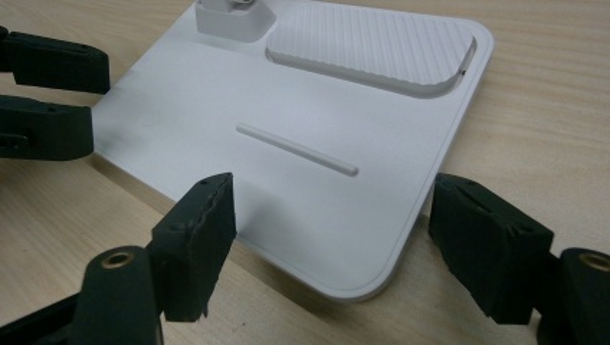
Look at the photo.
Question: The spot at pixel (105, 214) is it farther from camera than the spot at pixel (389, 130)?
A: Yes B: No
Answer: A

Question: The spot at pixel (92, 197) is it farther from camera than the spot at pixel (65, 92)?
A: No B: Yes
Answer: A

Question: The spot at pixel (279, 124) is it farther from camera than the spot at pixel (111, 131)?
A: No B: Yes
Answer: A

Question: does the camera sit more than 58 mm from the spot at pixel (105, 213)
A: No B: Yes
Answer: B

Question: Can you estimate how far the spot at pixel (92, 197) is from the spot at pixel (105, 214)? A rough figure will do.
Answer: 15 mm

Question: Not the pixel distance, the real one: how far is the spot at pixel (105, 213) from the spot at pixel (111, 131)?
A: 77 mm B: 39 mm C: 19 mm
Answer: B

